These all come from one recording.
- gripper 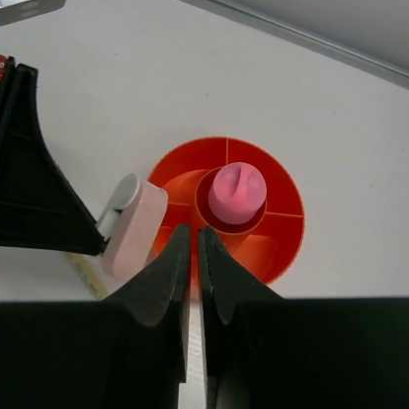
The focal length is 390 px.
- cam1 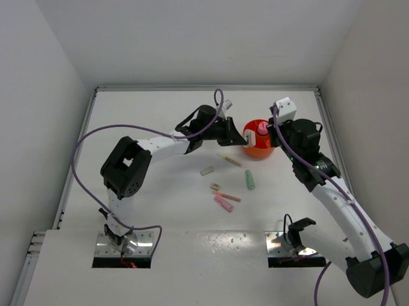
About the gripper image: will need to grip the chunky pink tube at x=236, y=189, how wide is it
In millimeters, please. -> 43
